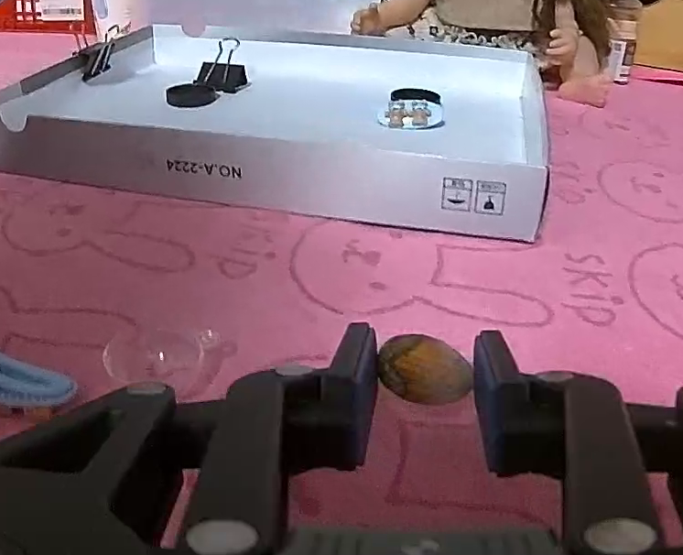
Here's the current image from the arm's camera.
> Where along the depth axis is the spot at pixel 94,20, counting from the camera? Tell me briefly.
Around 595 mm.
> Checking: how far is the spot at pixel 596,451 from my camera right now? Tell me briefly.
74 mm from the camera.
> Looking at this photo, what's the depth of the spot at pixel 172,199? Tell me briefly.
314 mm, roughly.
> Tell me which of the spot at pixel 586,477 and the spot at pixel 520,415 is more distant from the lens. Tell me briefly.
The more distant is the spot at pixel 520,415.
